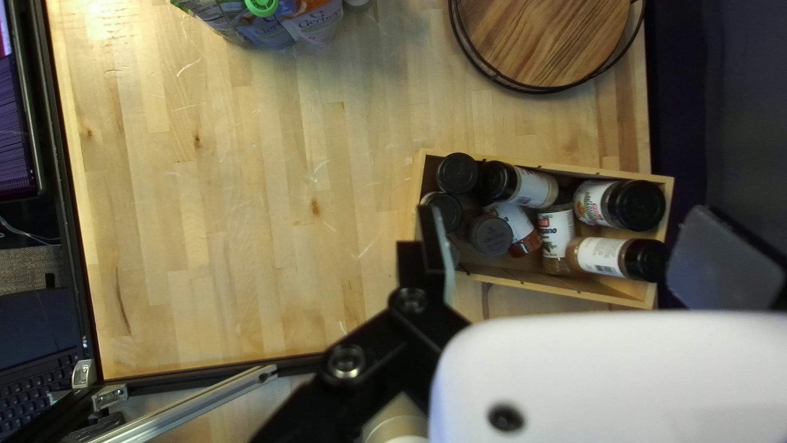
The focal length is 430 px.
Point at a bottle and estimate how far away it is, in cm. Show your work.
Location: (619, 257)
Opposite edges: (613, 275), (618, 239)
Size in pixels = √((618 − 613)² + (275 − 239)²) = 36 px
Real size ≈ 4.1 cm
Depth = focal length × real size / size in pixels = 430 × 4.1 / 36 = 49.0 cm
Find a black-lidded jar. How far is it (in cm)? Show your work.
Location: (515, 185)
Opposite edges: (515, 203), (520, 167)
Size in pixels = √((520 − 515)² + (203 − 167)²) = 36 px
Real size ≈ 4.1 cm
Depth = focal length × real size / size in pixels = 430 × 4.1 / 36 = 49.0 cm
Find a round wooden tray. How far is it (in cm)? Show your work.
Location: (537, 43)
Opposite edges: (460, 46), (617, 46)
Size in pixels = 617 − 460 = 157 px
Real size ≈ 20.1 cm
Depth = focal length × real size / size in pixels = 430 × 20.1 / 157 = 55.1 cm
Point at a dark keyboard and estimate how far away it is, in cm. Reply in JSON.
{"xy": [42, 377], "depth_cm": 75.4}
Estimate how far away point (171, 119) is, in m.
0.558
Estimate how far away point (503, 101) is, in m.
0.576
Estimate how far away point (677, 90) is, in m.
0.732
